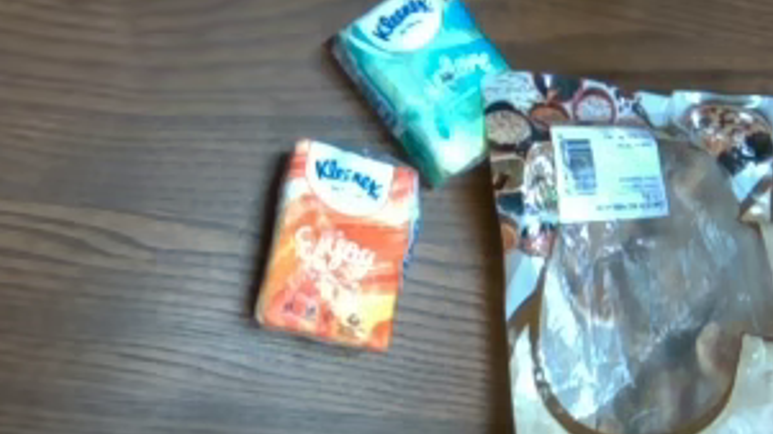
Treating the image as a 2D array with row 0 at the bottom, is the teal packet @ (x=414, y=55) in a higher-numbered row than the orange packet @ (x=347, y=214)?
Yes
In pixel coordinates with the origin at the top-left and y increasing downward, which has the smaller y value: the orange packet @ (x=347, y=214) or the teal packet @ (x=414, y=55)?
The teal packet
